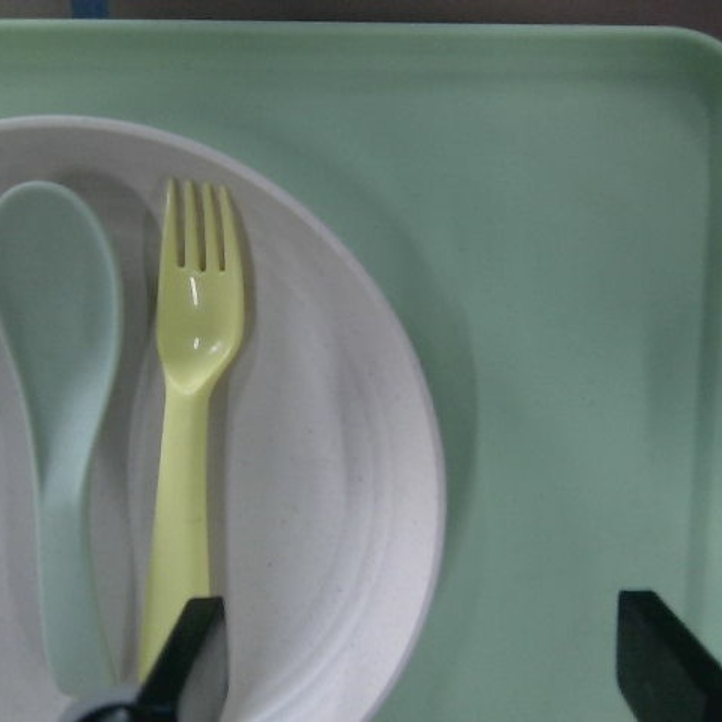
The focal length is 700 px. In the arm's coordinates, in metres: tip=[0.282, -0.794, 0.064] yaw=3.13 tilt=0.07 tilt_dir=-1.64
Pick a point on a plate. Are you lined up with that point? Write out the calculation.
Plate: at (330, 495)
Where the gripper would land: (410, 572)
Gap right in the picture ≈ -0.022 m
Gap up in the picture ≈ 0.017 m
Picture right, in the arm's axes = (cos(yaw), sin(yaw)) = (cos(3.13), sin(3.13)) = (-1.000, 0.012)
Picture up, in the arm's axes = (-sin(yaw), cos(yaw)) = (-0.012, -1.000)
Move = gap right * picture right + gap up * picture up = -0.022 * (-1.000, 0.012) + 0.017 * (-0.012, -1.000) = (0.022, -0.017) m
Target = tip + move = (0.282, -0.794) + (0.022, -0.017) = (0.304, -0.811) m
Length of the move = sqrt(0.022^2 + (-0.017)^2) = 0.028 m
Lined up (within 0.02 m)? 0.028 >= 0.02, so no
